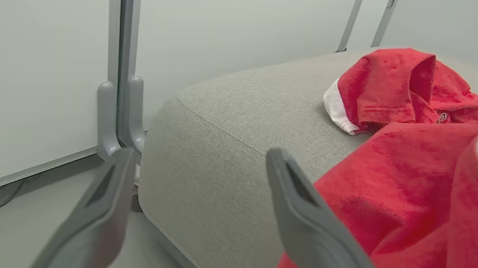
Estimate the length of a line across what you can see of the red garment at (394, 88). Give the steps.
Physical size ~ 20.2 cm
Edge pixels: (324, 95), (465, 82)
Size in pixels = sqrt((465 - 324)**2 + (95 - 82)**2) = 142 px
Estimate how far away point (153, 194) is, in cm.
58.2
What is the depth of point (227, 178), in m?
0.450
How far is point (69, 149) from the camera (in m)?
0.787
